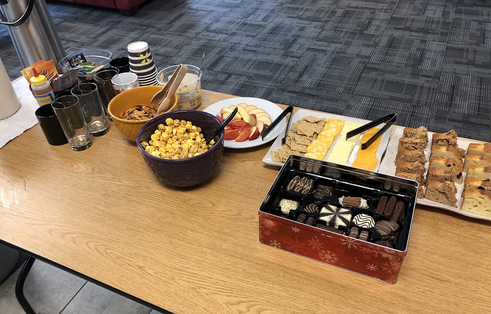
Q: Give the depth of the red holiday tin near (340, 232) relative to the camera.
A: The red holiday tin near (340, 232) sits about 99.6 cm away.
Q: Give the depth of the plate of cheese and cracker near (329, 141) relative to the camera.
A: The plate of cheese and cracker near (329, 141) sits about 124.3 cm away.
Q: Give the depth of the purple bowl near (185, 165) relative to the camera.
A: The purple bowl near (185, 165) sits about 111.7 cm away.
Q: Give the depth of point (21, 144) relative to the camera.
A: Point (21, 144) sits about 136.1 cm away.
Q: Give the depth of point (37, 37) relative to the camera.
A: Point (37, 37) sits about 166.5 cm away.
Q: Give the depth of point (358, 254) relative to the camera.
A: Point (358, 254) sits about 96.9 cm away.
